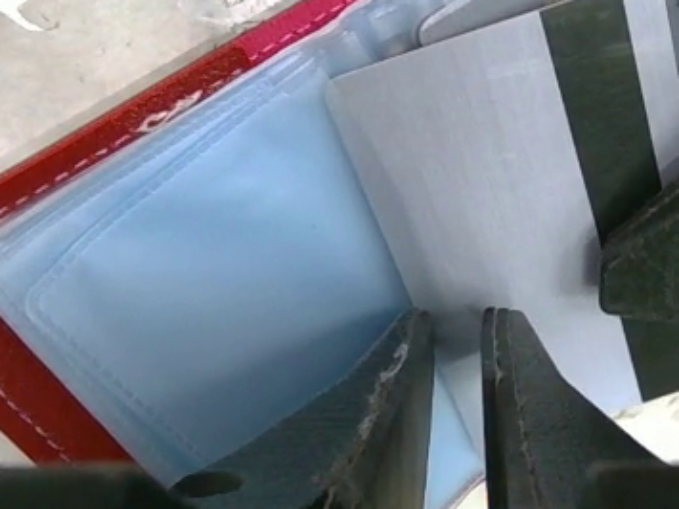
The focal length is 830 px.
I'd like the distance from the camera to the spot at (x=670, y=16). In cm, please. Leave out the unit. 14.2
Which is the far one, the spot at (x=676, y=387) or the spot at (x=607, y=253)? spot at (x=676, y=387)
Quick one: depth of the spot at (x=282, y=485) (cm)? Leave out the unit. 7.6
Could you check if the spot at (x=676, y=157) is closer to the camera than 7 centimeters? nope
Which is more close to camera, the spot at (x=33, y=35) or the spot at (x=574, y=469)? spot at (x=574, y=469)
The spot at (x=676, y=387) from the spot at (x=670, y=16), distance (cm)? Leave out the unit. 7.3
